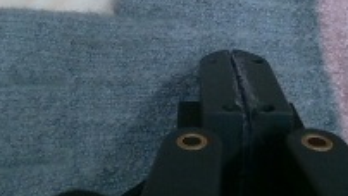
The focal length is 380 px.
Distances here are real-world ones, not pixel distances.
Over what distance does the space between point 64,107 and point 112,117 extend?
1.2cm

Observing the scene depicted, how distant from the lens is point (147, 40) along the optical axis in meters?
0.103

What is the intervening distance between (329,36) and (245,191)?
2.98 inches

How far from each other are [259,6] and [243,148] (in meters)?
0.064

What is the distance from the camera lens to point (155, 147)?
0.313 feet

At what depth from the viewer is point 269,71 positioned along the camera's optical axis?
3.56 inches

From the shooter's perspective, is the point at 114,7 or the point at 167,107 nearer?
the point at 167,107

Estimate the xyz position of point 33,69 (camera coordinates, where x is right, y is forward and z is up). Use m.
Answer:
(-0.036, 0.098, 0.008)

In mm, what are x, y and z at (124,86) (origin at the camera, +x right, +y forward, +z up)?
(-13, 98, 3)

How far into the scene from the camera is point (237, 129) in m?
0.076

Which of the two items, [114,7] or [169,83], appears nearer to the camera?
[169,83]

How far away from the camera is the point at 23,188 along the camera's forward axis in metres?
0.090

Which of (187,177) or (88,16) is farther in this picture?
(88,16)

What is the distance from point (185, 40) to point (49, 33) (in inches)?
1.79

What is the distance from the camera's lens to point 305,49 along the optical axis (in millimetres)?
124

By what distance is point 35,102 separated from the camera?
0.313 feet

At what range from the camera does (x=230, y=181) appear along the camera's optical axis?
79 mm
